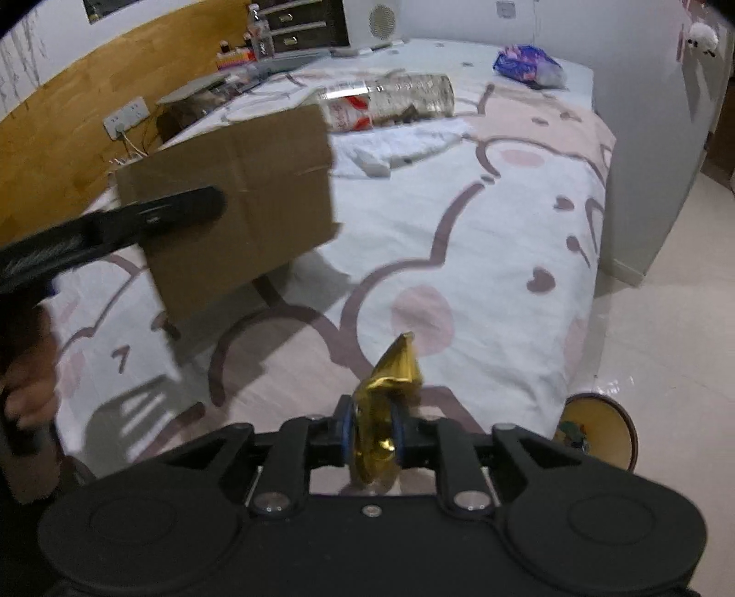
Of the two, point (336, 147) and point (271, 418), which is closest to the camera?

point (271, 418)

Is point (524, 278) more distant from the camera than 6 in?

yes

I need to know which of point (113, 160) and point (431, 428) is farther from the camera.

point (113, 160)

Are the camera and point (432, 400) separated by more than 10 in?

no

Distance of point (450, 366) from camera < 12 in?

yes

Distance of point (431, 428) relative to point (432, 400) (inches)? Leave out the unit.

3.2

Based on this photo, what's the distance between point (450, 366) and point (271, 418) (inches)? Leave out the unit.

4.2

